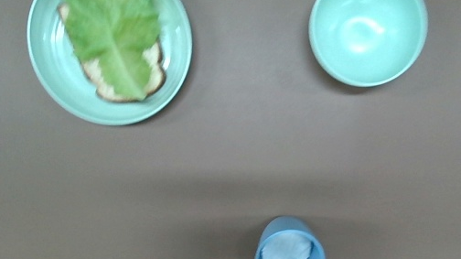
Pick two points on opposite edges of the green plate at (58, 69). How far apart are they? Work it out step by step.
True size ~ 20.0 cm
Edges: (27, 39), (191, 39)
Apparent size = 191 - 27 = 164 px
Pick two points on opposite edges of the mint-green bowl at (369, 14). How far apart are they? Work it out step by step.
True size ~ 13.8 cm
Edges: (309, 26), (427, 26)
Apparent size = 427 - 309 = 118 px
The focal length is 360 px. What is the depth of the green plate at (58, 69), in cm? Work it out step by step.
Distance = focal length * true size / apparent size = 360 * 20.0 / 164 = 43.9 cm
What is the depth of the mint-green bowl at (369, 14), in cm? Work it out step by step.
Distance = focal length * true size / apparent size = 360 * 13.8 / 118 = 42.1 cm
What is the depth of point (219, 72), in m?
0.464
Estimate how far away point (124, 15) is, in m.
0.417
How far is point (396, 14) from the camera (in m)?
0.434
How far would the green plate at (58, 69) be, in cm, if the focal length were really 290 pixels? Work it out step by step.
Distance = focal length * true size / apparent size = 290 * 20.0 / 164 = 35.4 cm
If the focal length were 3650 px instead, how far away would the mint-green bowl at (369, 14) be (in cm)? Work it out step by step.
Distance = focal length * true size / apparent size = 3650 * 13.8 / 118 = 426.9 cm
